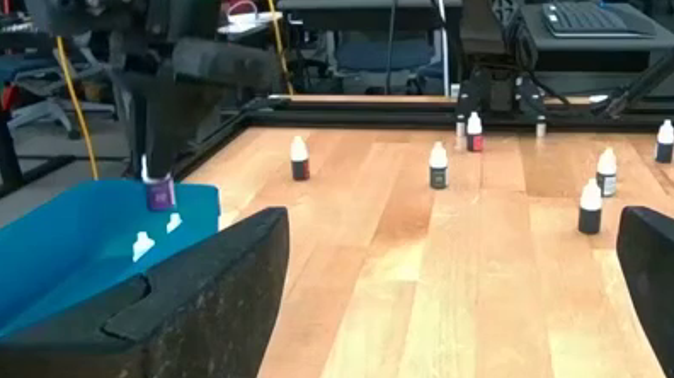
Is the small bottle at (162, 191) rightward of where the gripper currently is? Nope.
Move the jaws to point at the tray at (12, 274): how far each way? 293 mm left and 170 mm down.
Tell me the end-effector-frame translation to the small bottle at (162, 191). 186 mm left, 115 mm down and 255 mm forward.
